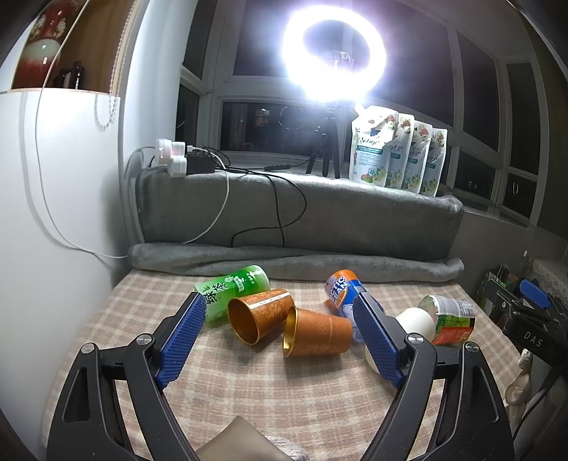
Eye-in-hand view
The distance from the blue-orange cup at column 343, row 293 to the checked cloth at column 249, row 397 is 0.21 m.
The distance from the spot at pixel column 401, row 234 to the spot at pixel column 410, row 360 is 0.46 m.
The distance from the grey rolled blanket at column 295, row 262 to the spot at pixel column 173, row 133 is 0.59 m.
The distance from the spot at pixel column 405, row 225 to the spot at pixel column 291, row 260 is 0.28 m.
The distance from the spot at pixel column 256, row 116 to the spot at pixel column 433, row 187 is 0.92 m.
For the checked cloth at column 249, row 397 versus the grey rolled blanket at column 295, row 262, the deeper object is the grey rolled blanket.
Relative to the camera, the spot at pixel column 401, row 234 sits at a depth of 0.46 m.
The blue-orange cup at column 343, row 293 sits 0.33 m from the camera.
